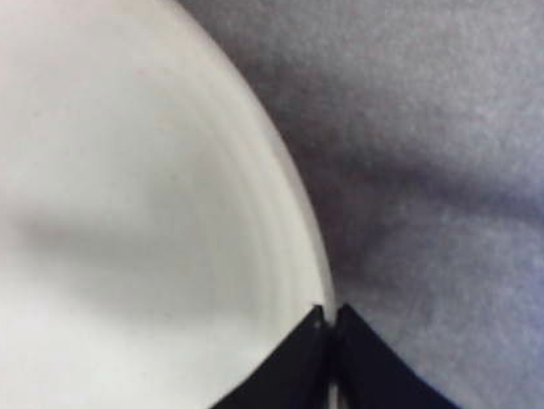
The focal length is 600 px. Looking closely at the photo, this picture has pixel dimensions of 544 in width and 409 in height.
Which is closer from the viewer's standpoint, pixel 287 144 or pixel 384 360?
pixel 384 360

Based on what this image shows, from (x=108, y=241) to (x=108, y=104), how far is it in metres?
0.039

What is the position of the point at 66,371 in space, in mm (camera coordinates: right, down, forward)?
(-61, 50, 186)

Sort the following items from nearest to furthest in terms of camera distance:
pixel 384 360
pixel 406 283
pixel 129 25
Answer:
pixel 384 360 → pixel 129 25 → pixel 406 283

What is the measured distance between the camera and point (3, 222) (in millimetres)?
185

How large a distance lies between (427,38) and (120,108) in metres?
0.087

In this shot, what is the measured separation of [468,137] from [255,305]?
0.250 feet

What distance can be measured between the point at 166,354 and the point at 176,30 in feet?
0.293

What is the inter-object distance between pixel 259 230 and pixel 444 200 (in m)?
0.055

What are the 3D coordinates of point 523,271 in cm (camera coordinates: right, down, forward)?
(7.2, 1.9, 16.5)

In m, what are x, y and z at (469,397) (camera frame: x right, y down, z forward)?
(0.060, 0.058, 0.176)

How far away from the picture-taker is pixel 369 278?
18.1cm

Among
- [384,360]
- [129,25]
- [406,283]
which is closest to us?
[384,360]

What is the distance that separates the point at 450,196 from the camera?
0.556ft

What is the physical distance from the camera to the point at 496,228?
166 mm

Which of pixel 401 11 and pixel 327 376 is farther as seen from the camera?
pixel 401 11

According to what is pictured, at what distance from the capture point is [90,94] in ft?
0.539

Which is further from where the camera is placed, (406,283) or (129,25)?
(406,283)

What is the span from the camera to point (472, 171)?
16.7 cm

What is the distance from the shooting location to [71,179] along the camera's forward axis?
175 millimetres

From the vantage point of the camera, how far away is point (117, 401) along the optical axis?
18.0 cm

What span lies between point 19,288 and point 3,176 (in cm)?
3.4

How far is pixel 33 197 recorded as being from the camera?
0.591 ft
